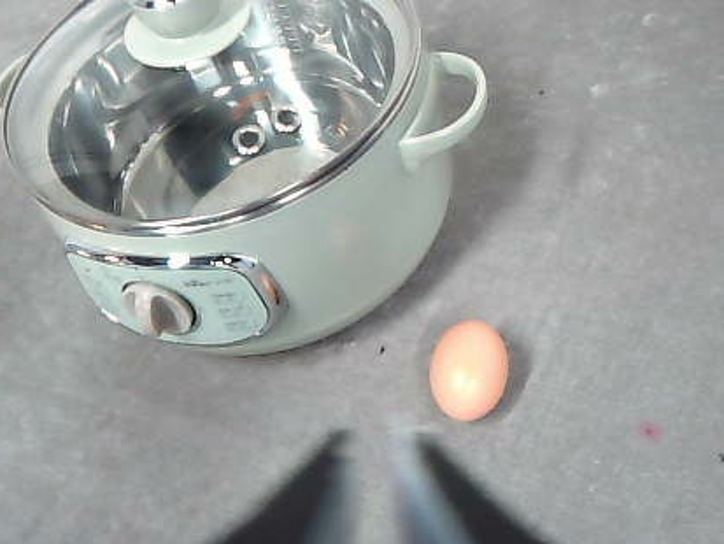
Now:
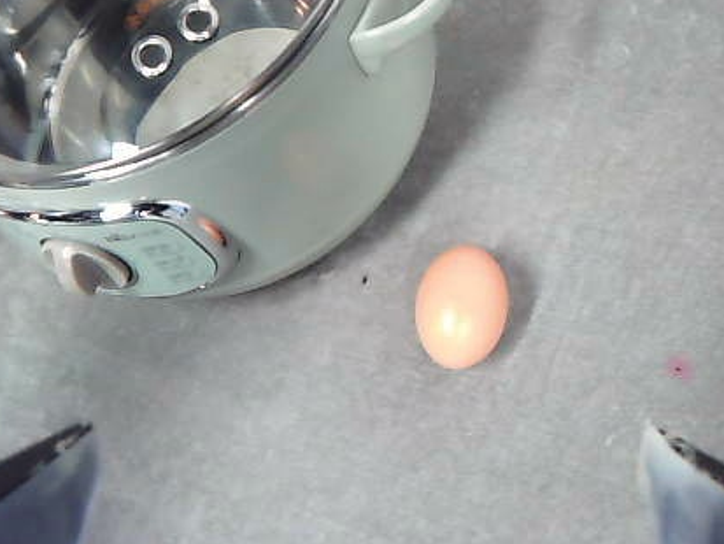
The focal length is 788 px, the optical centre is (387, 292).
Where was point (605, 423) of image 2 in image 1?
[589, 474]
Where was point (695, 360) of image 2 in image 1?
[662, 425]
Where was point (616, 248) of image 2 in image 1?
[596, 333]
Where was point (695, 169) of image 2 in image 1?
[660, 275]
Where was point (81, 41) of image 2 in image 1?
[160, 133]
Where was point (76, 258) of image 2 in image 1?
[154, 300]
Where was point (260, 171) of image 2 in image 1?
[318, 238]
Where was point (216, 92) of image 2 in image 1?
[270, 185]
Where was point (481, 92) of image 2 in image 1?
[485, 207]
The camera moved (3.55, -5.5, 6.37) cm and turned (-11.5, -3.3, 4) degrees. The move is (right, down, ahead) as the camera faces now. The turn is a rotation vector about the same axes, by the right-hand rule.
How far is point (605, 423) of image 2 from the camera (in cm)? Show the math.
Same point in image 1: (589, 474)
Lens distortion: small
Without the rotation = (589, 474) rotated by (11.5, 3.3, -4) degrees = (639, 299)
Parallax in y = 299 - 423 = -124 px
Pixels from centre = 299 - 292 = 7 px
Depth = (focal length * move down - pixels from centre * move ahead) / parallax = (788 * (-5.5) - 7 * 6.37) / (-124) = (-4334 - 44.59) / (-124) = -4378.59 / (-124) = 35.3 cm
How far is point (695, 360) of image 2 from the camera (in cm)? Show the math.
Same point in image 1: (662, 425)
Lens distortion: small
Without the rotation = (662, 425) rotated by (11.5, 3.3, -4) degrees = (714, 246)
Parallax in y = 246 - 360 = -114 px
Pixels from centre = 246 - 292 = -46 px
Depth = (focal length * move down - pixels from centre * move ahead) / parallax = (788 * (-5.5) - (-46) * 6.37) / (-114) = (-4334 - (-293.02)) / (-114) = -4040.98 / (-114) = 35.4 cm
